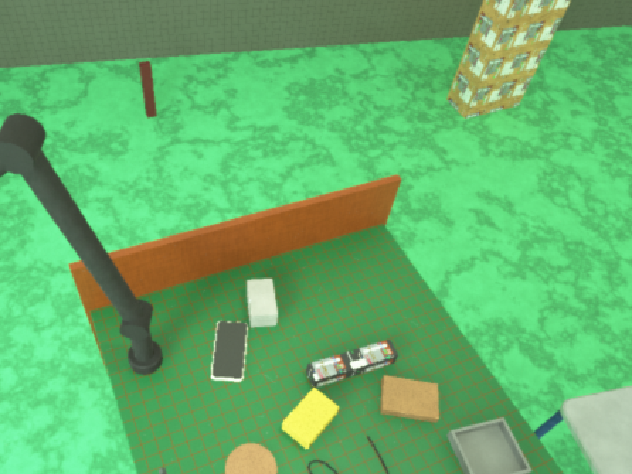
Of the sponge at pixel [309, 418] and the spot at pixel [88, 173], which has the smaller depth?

The sponge at pixel [309, 418]

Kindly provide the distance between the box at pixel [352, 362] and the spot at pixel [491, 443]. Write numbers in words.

Thirty-four centimetres

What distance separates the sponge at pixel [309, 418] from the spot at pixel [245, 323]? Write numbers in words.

Twenty-nine centimetres

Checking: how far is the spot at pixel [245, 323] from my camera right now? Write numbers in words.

One hundred thirty-two centimetres

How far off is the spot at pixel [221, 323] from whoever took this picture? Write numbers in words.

One hundred thirty-one centimetres

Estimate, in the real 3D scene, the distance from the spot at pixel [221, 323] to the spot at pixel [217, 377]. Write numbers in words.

Fourteen centimetres

